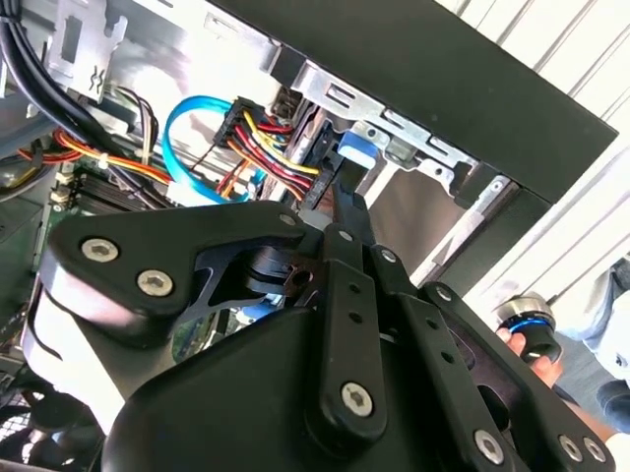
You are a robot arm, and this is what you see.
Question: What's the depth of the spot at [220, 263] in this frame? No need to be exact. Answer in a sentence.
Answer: The range from the camera to the spot at [220, 263] is 97 mm.

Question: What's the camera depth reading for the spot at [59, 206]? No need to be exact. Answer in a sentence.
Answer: In camera coordinates, the spot at [59, 206] has a depth of 340 mm.

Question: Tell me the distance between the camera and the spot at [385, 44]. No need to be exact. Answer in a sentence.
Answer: The z-distance from the camera to the spot at [385, 44] is 132 mm.

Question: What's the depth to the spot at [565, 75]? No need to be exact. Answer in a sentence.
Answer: Seen from the camera, the spot at [565, 75] lies at a depth of 305 mm.

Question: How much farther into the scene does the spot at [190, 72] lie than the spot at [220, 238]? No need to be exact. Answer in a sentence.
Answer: Taking the spot at [220, 238] as the reference, the spot at [190, 72] is farther away by 205 mm.

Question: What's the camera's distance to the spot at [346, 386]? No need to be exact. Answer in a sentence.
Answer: The camera is separated from the spot at [346, 386] by 65 mm.

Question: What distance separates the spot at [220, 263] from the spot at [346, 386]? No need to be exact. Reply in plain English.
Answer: Straight-line distance, the spot at [220, 263] to the spot at [346, 386]: 47 mm.

